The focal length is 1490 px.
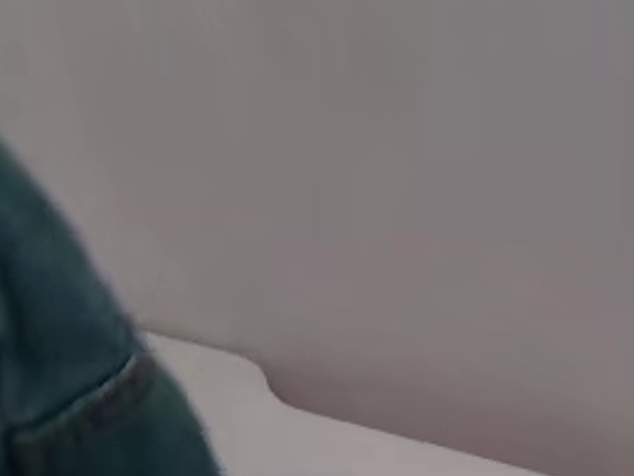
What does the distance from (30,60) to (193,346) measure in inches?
4.98

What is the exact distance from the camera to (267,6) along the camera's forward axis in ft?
1.62

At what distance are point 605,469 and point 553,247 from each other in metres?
0.08

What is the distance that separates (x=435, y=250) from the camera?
19.26 inches

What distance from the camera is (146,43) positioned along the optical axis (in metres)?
0.54

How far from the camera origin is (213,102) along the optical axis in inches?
20.93

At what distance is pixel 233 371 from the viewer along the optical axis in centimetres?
58.4

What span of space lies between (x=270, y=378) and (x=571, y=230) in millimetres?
173

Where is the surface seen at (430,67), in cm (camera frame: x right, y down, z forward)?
(3.5, -5.2, 45.8)

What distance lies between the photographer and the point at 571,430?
0.48 metres

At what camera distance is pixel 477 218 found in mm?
471

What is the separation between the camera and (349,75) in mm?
483

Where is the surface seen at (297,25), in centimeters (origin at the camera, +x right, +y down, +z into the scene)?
(-0.6, -6.8, 48.9)

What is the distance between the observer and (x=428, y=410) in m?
0.53

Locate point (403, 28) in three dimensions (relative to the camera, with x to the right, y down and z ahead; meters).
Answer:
(0.026, -0.063, 0.458)

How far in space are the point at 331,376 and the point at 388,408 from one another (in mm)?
27

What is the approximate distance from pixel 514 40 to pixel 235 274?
175 mm
